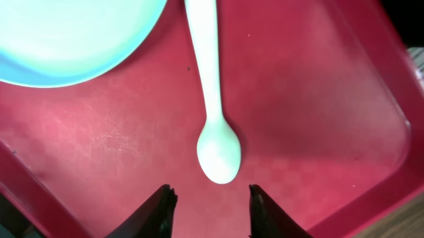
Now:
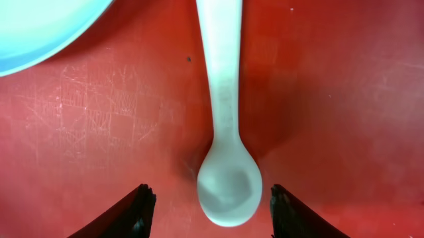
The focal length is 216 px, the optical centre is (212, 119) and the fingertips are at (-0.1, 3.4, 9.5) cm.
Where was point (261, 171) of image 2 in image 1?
[239, 138]
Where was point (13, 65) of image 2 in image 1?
[82, 78]
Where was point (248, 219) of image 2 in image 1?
[234, 177]
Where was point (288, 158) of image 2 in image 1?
[258, 126]
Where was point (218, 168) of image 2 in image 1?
[211, 141]
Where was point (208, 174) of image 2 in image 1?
[205, 146]
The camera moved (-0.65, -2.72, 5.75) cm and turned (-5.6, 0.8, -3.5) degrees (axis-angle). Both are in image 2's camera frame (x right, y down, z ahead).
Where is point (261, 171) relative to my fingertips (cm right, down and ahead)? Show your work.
Match in image 1: (239, 138)
Lens distortion: small
Without the rotation = (239, 138) rotated by (5.6, -0.8, 3.5) degrees = (235, 118)
Parallax in y = 118 - 171 = -53 px
Pixels from centre = 118 - 119 = -1 px
Depth = (focal length · move down - pixels from centre · move ahead) / parallax = (216 · (-2.72) - (-1) · 5.75) / (-53) = (-587.52 - (-5.75)) / (-53) = -581.77 / (-53) = 11.0 cm
Right of the camera = (x - centre x) · depth / focal length = (261 - 212) · 11.0 / 216 = 2.5 cm
Down from the camera = (y - centre y) · depth / focal length = (171 - 119) · 11.0 / 216 = 2.6 cm
From the fingertips = (right, down, depth) - fingertips = (2.5, 2.6, 11.0) - (-0.1, 3.4, 9.5) = (2.6, -0.8, 1.5) cm
If I closed now, would that point be between the fingertips? no
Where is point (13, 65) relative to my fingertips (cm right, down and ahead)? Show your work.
Match in image 1: (82, 78)
Lens distortion: small
Without the rotation = (82, 78) rotated by (5.6, -0.8, 3.5) degrees = (78, 47)
Parallax in x = 78 - 13 = 65 px
Pixels from centre = 78 - 212 = -134 px
Depth = (focal length · move right - pixels from centre · move ahead) / parallax = (216 · (-0.65) - (-134) · 5.75) / 65 = (-140.4 - (-770.5)) / 65 = 630.1 / 65 = 9.7 cm
Right of the camera ≈ -9.1 cm
Down from the camera ≈ -2.5 cm
From the fingertips = (right, down, depth) - fingertips = (-9.1, -2.5, 9.7) - (-0.1, 3.4, 9.5) = (-9.0, -5.9, 0.2) cm
If I closed now, would that point be between the fingertips? no
